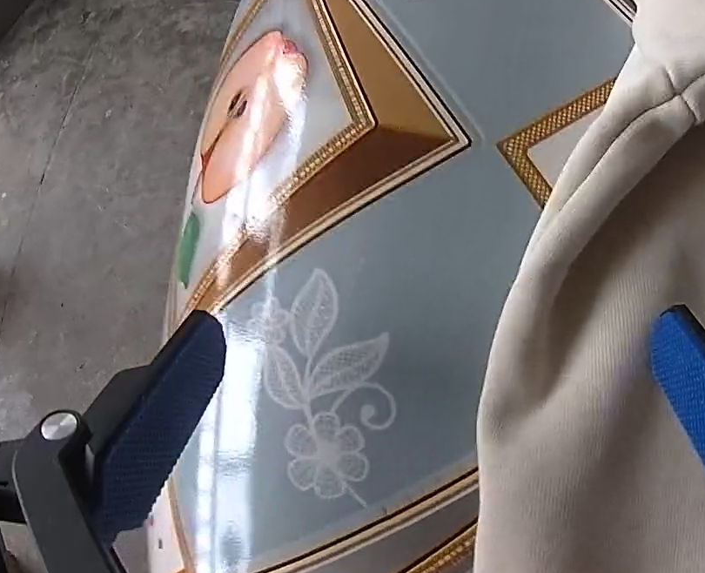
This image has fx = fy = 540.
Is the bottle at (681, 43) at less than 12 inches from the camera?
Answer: The camera can't see the bottle from here.
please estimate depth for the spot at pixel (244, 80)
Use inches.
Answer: 7.6 inches
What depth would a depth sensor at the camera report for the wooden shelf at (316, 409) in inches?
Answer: I can't tell, because I don't see any wooden shelf.
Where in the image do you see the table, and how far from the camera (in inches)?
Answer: (350, 102), 6.3 inches
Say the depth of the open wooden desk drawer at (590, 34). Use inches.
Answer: No open wooden desk drawer in view, so I can't say.
